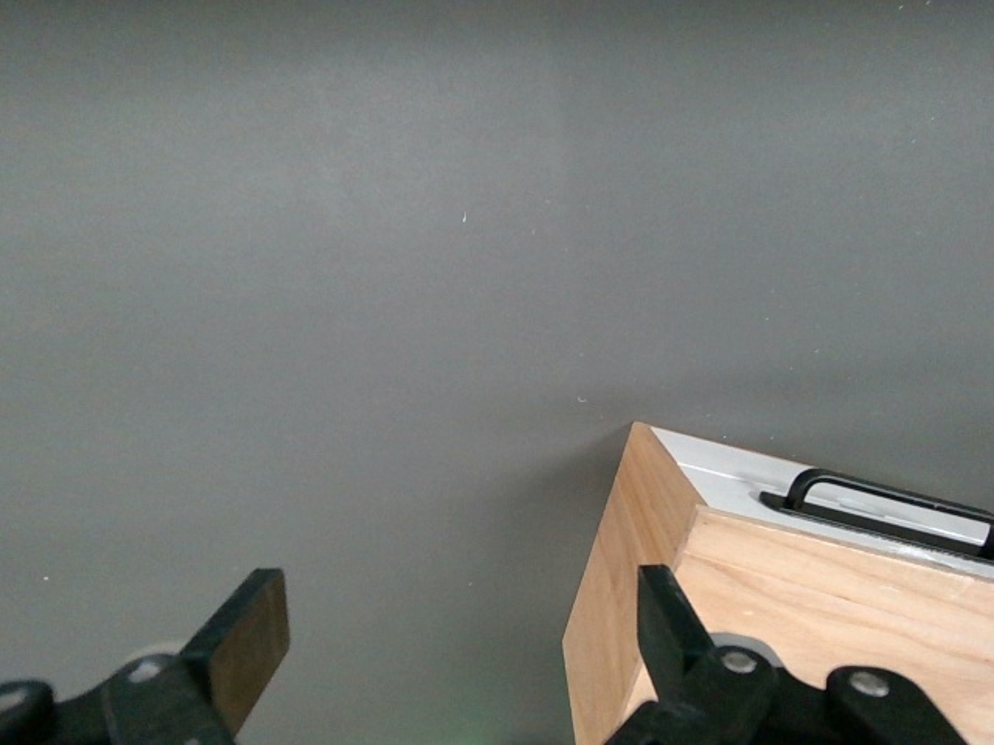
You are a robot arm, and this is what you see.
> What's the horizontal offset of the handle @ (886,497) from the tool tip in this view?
Right by 28.8 centimeters.
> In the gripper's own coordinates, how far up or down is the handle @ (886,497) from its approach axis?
Down by 4.7 centimeters.
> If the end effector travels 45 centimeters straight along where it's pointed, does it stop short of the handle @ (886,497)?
No.
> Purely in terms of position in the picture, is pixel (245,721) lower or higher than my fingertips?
Lower.
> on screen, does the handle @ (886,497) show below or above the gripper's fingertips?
Above.
